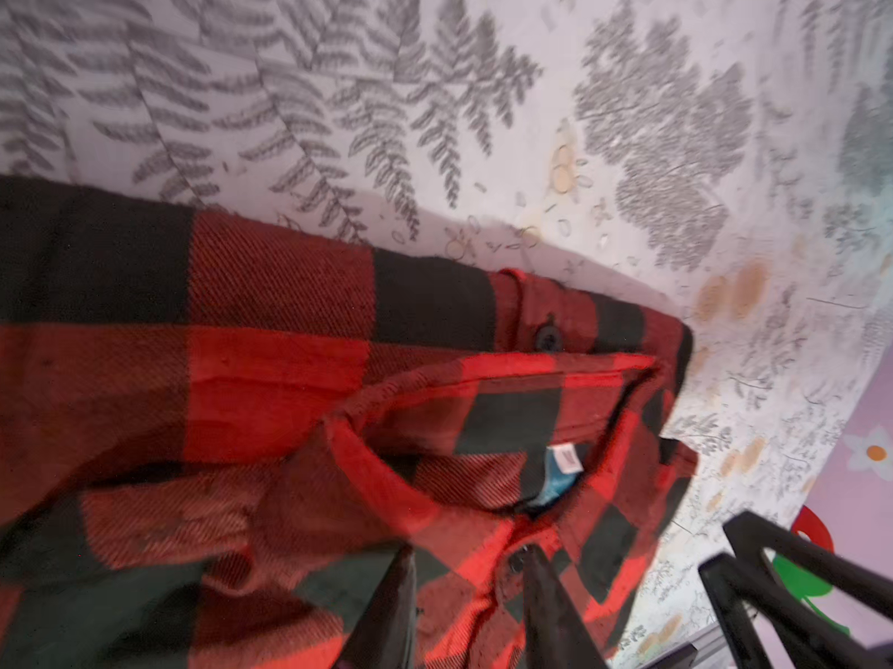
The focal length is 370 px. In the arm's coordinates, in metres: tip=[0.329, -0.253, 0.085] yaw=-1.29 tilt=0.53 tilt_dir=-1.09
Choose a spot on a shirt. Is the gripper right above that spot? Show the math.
Shirt: at (275, 376)
Going straight down, the gripper lands at: (419, 485)
Error right in the image ≈ -0.034 m
Error up in the image ≈ 0.039 m
Image right, in the arm's axes = (cos(yaw), sin(yaw)) = (cos(-1.29), sin(-1.29)) = (0.277, -0.961)
Image up, in the arm's axes = (-sin(yaw), cos(yaw)) = (0.961, 0.277)
Move = error right * image right + error up * image up = -0.034 * (0.277, -0.961) + 0.039 * (0.961, 0.277) = (0.028, 0.043) m
Target = tip + move = (0.329, -0.253) + (0.028, 0.043) = (0.357, -0.210) m
Distance to move = sqrt(0.028^2 + 0.043^2) = 0.051 m
Lined up (within 0.02 m)? 0.051 >= 0.02, so no
